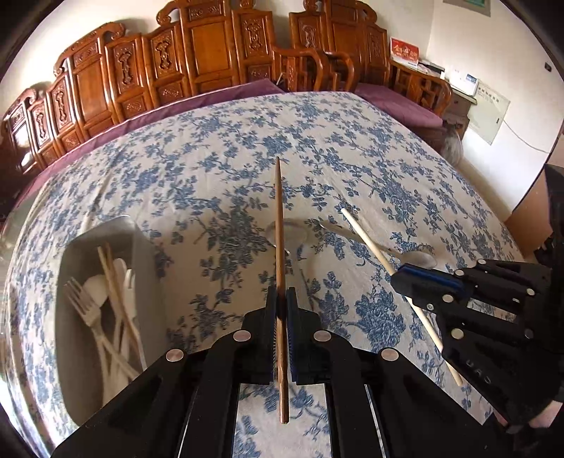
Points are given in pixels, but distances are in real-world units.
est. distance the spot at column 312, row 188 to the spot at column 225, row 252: 14 centimeters
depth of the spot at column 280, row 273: 13 centimeters
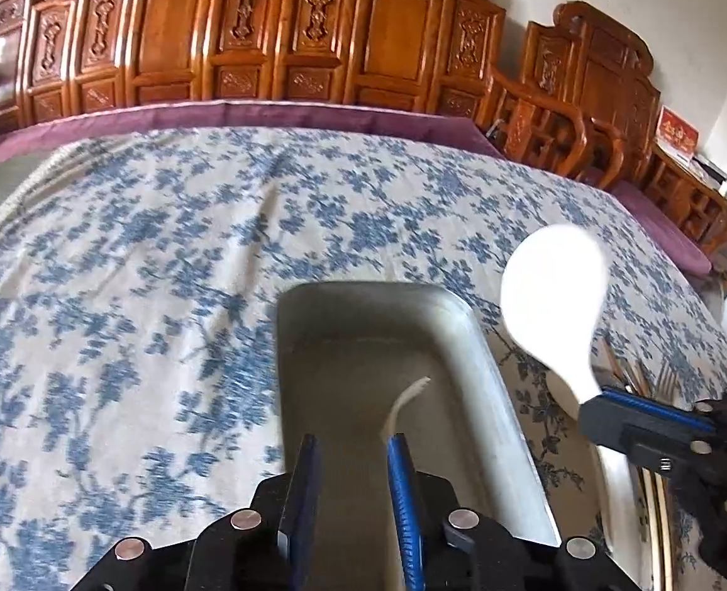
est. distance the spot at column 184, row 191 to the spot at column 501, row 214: 38 centimeters
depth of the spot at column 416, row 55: 106 centimeters
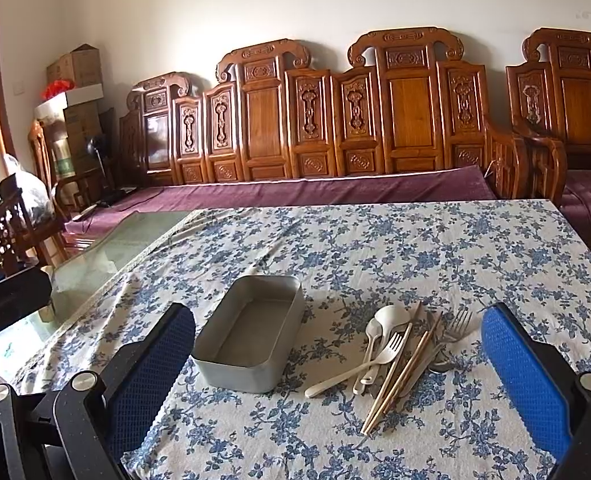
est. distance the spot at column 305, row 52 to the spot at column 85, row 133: 145 centimeters
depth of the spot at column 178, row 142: 187 centimeters
